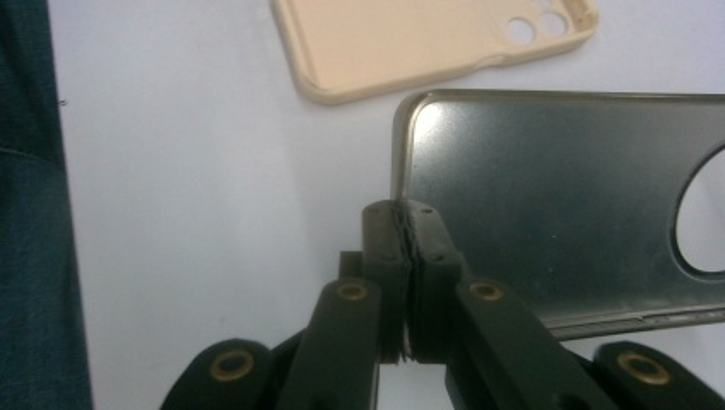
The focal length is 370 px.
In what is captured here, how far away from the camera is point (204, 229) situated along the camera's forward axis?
0.555ft

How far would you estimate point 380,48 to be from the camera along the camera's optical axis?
19.5cm

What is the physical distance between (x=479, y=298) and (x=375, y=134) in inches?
5.03

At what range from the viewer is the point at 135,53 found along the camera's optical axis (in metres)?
0.185

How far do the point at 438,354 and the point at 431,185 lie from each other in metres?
0.052

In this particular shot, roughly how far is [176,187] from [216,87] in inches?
2.10

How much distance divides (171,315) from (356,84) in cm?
13.6

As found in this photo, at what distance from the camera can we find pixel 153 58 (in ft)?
0.607

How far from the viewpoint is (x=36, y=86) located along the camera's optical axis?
23.2cm

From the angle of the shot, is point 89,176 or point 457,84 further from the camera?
point 457,84

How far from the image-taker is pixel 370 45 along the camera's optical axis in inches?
7.66

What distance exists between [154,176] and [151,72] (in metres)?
0.055

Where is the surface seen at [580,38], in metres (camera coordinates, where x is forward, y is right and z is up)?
(0.202, 0.120, 0.092)

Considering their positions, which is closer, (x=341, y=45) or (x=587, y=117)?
(x=587, y=117)

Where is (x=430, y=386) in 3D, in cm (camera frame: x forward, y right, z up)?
(16.1, 3.0, -7.9)

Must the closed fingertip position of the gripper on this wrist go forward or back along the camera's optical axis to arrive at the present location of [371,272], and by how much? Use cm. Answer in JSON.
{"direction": "back", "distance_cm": 3.4}

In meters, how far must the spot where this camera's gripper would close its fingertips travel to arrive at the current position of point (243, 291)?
0.086

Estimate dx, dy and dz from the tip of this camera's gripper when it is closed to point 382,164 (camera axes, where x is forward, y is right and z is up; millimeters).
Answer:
(70, 1, 28)

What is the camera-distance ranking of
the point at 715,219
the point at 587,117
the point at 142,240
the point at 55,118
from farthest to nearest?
the point at 55,118 > the point at 715,219 > the point at 142,240 > the point at 587,117

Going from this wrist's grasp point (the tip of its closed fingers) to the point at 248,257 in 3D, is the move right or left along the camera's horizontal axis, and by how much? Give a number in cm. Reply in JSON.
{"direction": "left", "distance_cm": 6.0}

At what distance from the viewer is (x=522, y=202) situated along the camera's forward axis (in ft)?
0.337

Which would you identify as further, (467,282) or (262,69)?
(262,69)

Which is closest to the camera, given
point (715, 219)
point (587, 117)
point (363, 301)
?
point (363, 301)

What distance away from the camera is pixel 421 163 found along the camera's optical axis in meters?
0.110

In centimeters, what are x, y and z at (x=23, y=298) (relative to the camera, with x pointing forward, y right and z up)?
(19.6, -17.9, -4.9)

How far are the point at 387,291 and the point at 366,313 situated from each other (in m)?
0.013

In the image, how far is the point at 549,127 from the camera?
0.103 m
